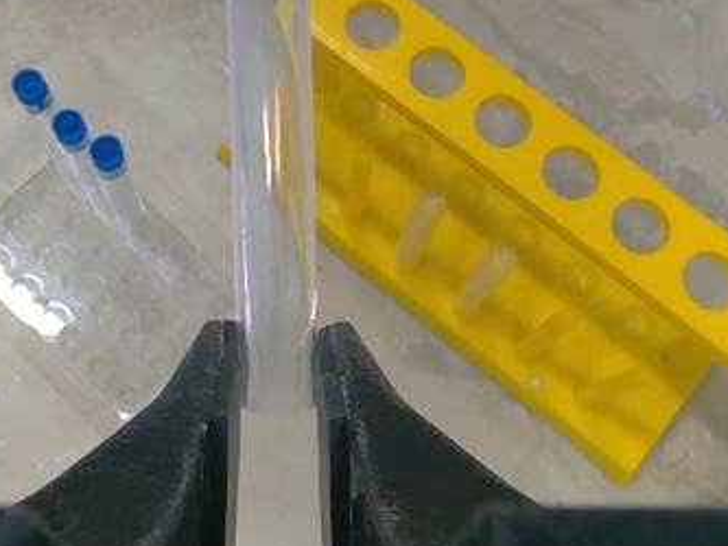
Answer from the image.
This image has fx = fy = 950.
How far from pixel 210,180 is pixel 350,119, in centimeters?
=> 7.2 centimeters
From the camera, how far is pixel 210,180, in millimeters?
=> 442 millimeters
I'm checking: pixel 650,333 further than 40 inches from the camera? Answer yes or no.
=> No
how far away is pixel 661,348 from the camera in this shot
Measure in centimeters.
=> 42.4 centimeters
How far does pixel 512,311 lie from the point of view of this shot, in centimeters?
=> 42.3 centimeters
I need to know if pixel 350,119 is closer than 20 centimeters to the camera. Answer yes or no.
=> No
